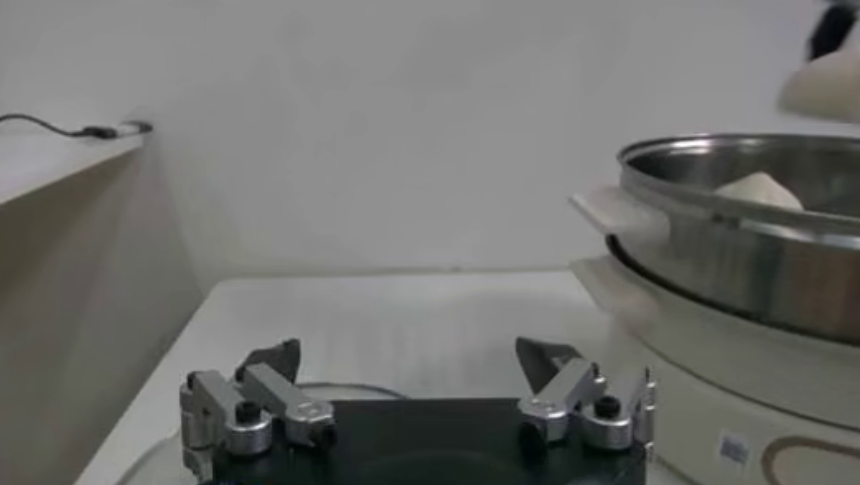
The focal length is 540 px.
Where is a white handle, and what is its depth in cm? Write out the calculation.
Pixel: (610, 207)
Endpoints: (576, 208), (665, 215)
Size in pixels = sqrt((665 - 576)**2 + (215 - 208)**2) = 89 px
Actual size ~ 6.2 cm
Depth = focal length * actual size / size in pixels = 540 * 6.2 / 89 = 37.6 cm
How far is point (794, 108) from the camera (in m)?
0.384
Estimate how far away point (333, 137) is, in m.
0.722
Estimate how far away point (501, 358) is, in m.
0.566
